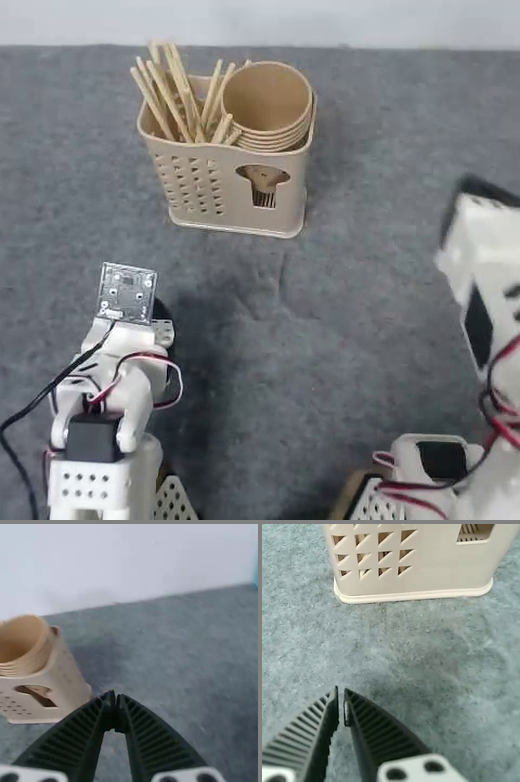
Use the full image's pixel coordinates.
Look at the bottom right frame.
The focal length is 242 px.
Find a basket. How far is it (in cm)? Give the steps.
Position in the image: (416, 572)
Opposite edges: (331, 564), (498, 564)
Apparent size = 498 - 331 = 167 px
True size ≈ 12.6 cm
Distance from the camera = focal length * true size / apparent size = 242 * 12.6 / 167 = 18.3 cm
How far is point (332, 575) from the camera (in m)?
0.229
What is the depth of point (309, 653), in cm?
19.6
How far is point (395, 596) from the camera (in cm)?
21.1
